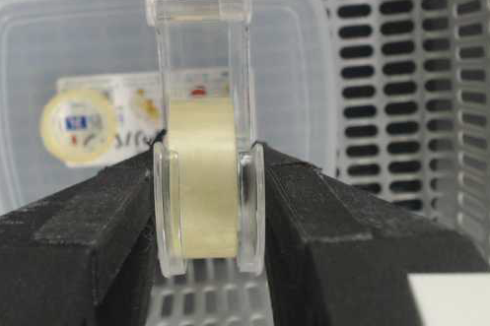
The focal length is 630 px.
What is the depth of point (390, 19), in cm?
44.3
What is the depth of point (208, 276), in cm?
42.4
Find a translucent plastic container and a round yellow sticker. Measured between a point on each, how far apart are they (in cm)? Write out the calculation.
Translucent plastic container: at (37, 35), depth ≈ 36.3 cm
Round yellow sticker: at (79, 122), depth ≈ 37.0 cm
Difference in the image plane ≈ 5.5 cm
Depth difference = 37.0 − 36.3 = 0.7 cm
Total distance = √(difference in the image plane² + depth difference²) = √(5.5² + 0.7²) = 5.5 cm
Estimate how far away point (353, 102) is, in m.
0.45
